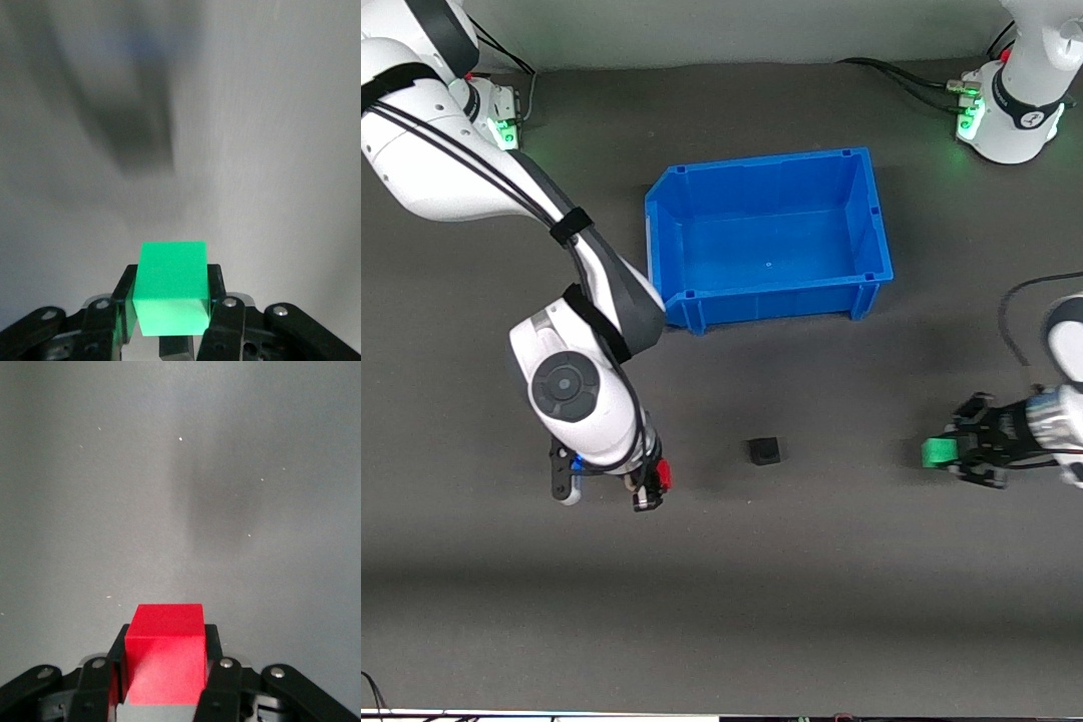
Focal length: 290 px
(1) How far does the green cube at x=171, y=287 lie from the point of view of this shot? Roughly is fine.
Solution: Approximately 0.14 m.
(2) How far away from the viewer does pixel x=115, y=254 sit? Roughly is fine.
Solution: Approximately 0.25 m.
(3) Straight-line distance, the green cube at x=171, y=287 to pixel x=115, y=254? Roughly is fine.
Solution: Approximately 0.13 m.
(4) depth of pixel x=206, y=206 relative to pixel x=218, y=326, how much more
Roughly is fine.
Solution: Approximately 0.13 m.
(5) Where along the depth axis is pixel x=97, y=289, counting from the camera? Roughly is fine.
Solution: Approximately 0.29 m.
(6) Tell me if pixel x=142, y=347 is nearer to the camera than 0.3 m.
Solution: No.
